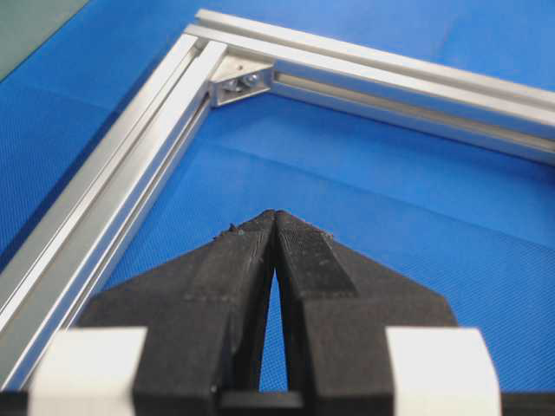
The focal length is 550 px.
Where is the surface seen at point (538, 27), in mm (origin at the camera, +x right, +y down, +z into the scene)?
(201, -132, 408)

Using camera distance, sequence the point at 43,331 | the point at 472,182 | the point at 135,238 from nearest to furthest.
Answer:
the point at 43,331, the point at 135,238, the point at 472,182

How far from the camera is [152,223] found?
27.3 cm

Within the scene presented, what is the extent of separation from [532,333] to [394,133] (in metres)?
0.134

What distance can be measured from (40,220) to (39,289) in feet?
0.181

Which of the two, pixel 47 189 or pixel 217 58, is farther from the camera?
pixel 217 58

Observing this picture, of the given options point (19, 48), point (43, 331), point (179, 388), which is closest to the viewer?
point (179, 388)

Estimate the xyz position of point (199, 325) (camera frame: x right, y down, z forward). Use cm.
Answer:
(-0.9, 1.5, 7.0)

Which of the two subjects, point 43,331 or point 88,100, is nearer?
point 43,331

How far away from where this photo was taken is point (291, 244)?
0.111m

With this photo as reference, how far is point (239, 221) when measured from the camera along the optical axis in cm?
27.6

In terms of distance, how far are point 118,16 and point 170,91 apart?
0.368 ft

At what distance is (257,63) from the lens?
1.089 feet

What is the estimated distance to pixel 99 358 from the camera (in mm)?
64

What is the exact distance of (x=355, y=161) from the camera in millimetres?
306

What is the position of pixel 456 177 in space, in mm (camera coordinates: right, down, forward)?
(104, -15, 302)

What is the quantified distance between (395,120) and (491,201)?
2.82 inches

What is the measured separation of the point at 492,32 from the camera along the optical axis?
399 millimetres

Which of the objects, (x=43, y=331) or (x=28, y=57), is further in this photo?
(x=28, y=57)

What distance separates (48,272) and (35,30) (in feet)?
0.682

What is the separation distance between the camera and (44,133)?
31.0 cm

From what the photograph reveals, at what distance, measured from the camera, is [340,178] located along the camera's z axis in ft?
0.975

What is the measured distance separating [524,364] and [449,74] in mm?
160
